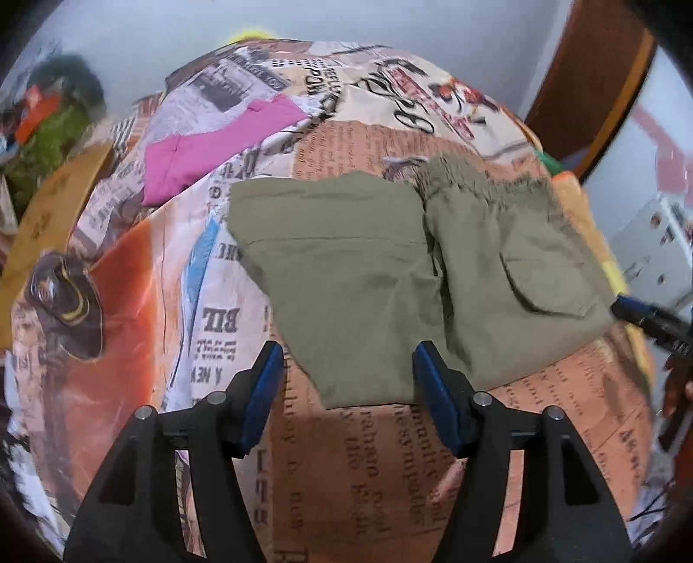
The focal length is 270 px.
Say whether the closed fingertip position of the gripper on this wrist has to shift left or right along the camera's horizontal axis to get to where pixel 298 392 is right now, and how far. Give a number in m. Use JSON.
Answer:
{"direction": "left", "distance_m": 0.025}

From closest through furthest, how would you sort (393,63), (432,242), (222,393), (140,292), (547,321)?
1. (222,393)
2. (547,321)
3. (432,242)
4. (140,292)
5. (393,63)

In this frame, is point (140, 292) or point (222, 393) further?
point (140, 292)

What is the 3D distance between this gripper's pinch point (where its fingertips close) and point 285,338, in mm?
34

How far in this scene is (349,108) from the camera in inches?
12.04

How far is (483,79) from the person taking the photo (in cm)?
133.7

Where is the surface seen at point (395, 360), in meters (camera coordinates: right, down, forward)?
(0.023, 0.040, 0.126)

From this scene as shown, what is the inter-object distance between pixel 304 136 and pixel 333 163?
5.6 centimetres

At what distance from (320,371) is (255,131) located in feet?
1.047

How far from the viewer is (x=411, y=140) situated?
0.301 metres

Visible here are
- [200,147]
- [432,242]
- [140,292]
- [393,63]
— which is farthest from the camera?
[393,63]

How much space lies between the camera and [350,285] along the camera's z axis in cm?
14.9

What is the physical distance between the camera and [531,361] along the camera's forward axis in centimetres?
11.5

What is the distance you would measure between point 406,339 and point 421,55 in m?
1.777

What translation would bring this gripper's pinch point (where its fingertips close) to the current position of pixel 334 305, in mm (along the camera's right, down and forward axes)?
(-8, -20, 13)

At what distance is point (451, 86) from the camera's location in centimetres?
40.9

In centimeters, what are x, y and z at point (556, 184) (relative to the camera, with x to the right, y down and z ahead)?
(35.8, -16.2, 33.3)

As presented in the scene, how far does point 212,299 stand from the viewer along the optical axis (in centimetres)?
17.4

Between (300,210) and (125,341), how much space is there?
198mm

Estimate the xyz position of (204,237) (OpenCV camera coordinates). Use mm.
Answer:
(-137, -39, 223)

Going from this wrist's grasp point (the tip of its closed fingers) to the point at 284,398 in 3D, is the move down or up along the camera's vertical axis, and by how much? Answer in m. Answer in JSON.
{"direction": "down", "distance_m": 0.027}

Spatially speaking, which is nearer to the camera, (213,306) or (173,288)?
(213,306)

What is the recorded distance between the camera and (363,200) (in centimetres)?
18.9

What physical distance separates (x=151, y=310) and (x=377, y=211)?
0.714ft

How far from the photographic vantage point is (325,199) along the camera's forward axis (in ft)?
0.615

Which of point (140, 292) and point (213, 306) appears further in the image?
point (140, 292)

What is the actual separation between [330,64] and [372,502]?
0.676 m
